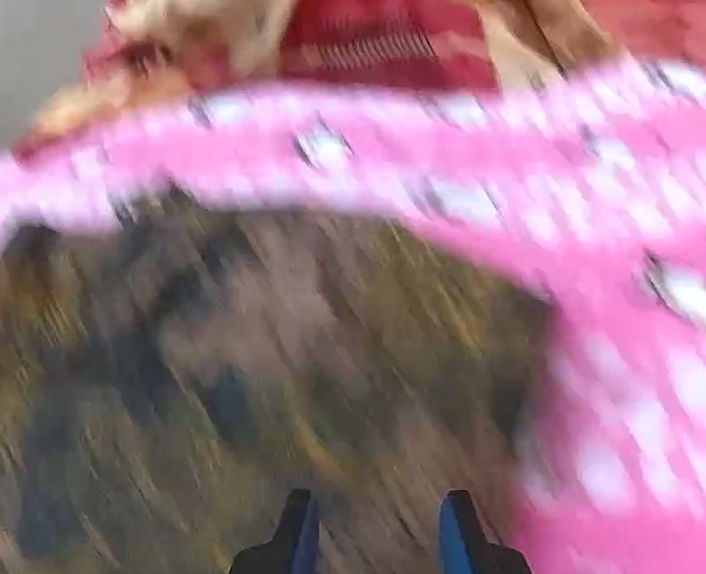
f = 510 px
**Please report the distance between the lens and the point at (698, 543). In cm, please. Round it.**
13 centimetres or so.

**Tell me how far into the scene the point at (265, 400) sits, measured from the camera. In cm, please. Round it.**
Depth: 19 centimetres.

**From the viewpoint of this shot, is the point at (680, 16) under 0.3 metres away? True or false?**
False

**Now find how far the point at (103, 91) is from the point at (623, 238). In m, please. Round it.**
Roughly 0.53 metres in a straight line.

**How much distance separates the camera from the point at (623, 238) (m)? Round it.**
I'd estimate 0.23 metres.

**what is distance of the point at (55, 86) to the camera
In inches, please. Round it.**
The depth is 51 inches.

